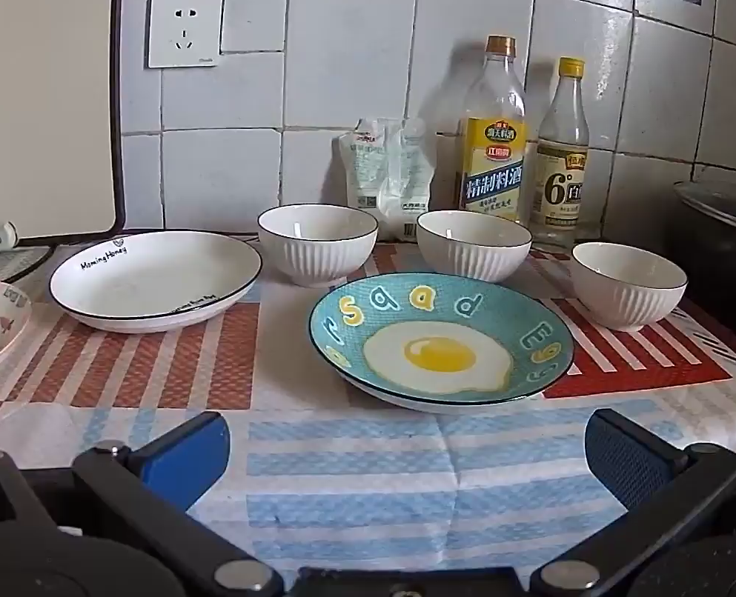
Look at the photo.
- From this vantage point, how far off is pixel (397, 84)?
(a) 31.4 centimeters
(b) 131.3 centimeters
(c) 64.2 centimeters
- c
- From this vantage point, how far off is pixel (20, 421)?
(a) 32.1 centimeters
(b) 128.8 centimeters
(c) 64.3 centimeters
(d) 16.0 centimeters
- a
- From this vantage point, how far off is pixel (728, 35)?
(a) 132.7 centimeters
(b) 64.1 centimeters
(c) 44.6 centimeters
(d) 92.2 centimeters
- b
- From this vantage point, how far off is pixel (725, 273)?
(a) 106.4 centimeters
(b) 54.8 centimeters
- b
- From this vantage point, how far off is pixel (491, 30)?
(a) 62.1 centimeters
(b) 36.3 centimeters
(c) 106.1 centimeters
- a
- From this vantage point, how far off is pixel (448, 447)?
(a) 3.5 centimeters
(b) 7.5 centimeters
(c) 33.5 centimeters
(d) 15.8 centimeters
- c
